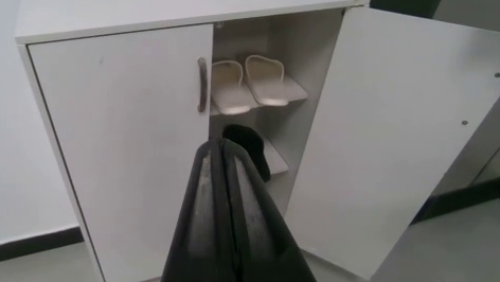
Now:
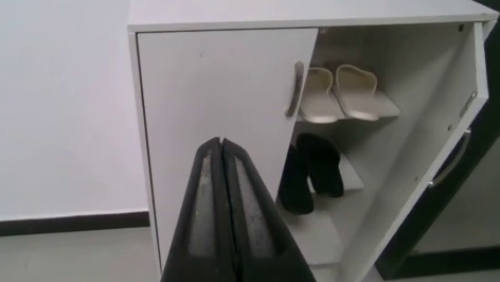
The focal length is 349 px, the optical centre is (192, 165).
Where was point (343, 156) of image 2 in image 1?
[267, 142]
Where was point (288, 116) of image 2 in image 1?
[201, 111]
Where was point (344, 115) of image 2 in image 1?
[257, 103]
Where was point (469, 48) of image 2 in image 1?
[350, 30]
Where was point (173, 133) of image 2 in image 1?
[87, 142]
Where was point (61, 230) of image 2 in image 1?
out of view
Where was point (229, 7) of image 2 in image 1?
[122, 11]
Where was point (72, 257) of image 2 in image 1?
out of view
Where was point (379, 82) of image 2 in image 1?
[286, 68]
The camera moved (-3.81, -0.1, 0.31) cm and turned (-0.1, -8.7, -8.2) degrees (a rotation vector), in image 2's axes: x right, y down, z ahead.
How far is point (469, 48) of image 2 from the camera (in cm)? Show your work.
In image 1: (350, 30)
Lens distortion: small
Without the rotation = (350, 30) rotated by (0.1, 8.7, 8.2) degrees = (439, 47)
Parallax in x = 439 - 469 = -30 px
Pixels from centre = 439 - 192 = 247 px
Depth = (focal length * move right - pixels from centre * move ahead) / parallax = (349 * (-3.81) - 247 * 0.31) / (-30) = (-1329.69 - 76.57) / (-30) = -1406.26 / (-30) = 46.9 cm
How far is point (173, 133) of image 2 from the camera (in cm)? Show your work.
In image 1: (87, 142)
Lens distortion: small
Without the rotation = (87, 142) rotated by (0.1, 8.7, 8.2) degrees = (147, 132)
Parallax in x = 147 - 173 = -26 px
Pixels from centre = 147 - 192 = -45 px
Depth = (focal length * move right - pixels from centre * move ahead) / parallax = (349 * (-3.81) - (-45) * 0.31) / (-26) = (-1329.69 - (-13.95)) / (-26) = -1315.74 / (-26) = 50.6 cm
